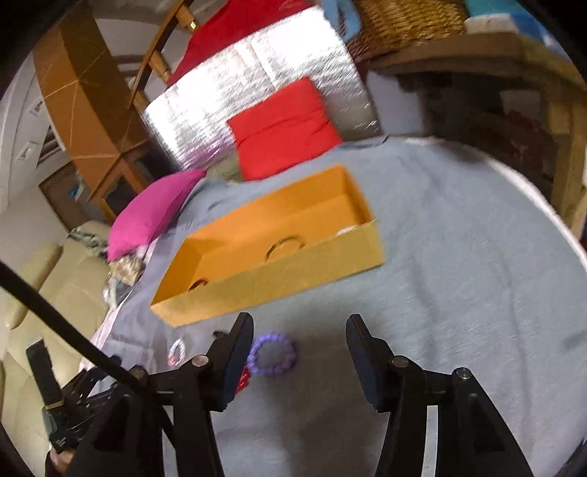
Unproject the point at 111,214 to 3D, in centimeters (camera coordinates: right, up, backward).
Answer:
(-104.7, 25.3, -93.4)

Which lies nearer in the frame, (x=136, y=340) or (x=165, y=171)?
(x=136, y=340)

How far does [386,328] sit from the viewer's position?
0.197 metres

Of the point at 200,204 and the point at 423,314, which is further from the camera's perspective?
the point at 200,204

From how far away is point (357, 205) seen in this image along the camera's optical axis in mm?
339

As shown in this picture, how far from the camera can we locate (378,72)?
64.3cm

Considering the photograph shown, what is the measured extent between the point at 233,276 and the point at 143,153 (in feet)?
3.525

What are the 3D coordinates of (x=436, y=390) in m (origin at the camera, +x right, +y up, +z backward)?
(0.052, -0.049, -0.061)

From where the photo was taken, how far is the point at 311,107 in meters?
0.707

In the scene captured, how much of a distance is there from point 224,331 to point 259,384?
0.105m

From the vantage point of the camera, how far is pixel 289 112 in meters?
0.727

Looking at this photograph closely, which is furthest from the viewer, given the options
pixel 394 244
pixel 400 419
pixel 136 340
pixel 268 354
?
pixel 136 340

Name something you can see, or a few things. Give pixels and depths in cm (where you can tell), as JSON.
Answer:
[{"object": "purple bracelet", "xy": [272, 353]}, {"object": "clear beaded bracelet", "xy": [177, 351]}, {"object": "open orange cardboard box", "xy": [294, 279], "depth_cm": 26.2}, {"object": "gold bangle", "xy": [285, 247]}]

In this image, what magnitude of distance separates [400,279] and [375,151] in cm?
41.1

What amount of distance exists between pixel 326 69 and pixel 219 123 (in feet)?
1.721

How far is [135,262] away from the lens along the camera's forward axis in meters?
0.682

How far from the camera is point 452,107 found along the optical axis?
56.6 centimetres

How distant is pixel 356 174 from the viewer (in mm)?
436
